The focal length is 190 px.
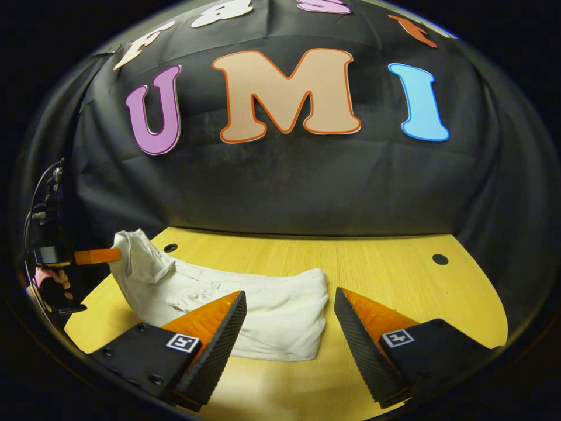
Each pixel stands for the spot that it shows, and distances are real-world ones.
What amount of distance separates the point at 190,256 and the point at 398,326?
0.613 m

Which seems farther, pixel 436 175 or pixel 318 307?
pixel 436 175

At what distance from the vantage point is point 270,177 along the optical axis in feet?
1.688

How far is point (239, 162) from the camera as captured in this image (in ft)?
1.641

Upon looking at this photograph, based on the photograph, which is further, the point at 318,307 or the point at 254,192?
the point at 254,192

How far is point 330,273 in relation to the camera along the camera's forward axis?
0.430 meters

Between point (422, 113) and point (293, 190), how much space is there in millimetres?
460

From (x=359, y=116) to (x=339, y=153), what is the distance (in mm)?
128

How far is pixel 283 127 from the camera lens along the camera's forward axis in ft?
1.406

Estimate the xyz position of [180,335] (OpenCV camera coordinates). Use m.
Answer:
(-0.053, 0.072, 0.065)

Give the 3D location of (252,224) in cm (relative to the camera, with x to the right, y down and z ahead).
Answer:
(-9.3, 5.4, 62.2)

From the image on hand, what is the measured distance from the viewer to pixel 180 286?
386 mm

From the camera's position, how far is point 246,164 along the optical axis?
50.0 cm

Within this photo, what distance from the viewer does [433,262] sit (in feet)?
1.223

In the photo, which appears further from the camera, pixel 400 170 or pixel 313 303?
pixel 400 170

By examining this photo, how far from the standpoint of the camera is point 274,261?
509 mm

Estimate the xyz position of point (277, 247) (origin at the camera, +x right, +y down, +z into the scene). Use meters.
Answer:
(-0.009, 0.129, 0.571)

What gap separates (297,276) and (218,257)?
0.285m

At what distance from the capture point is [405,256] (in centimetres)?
42.6

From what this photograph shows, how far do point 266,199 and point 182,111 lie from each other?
0.404m

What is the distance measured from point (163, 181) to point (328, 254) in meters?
0.621
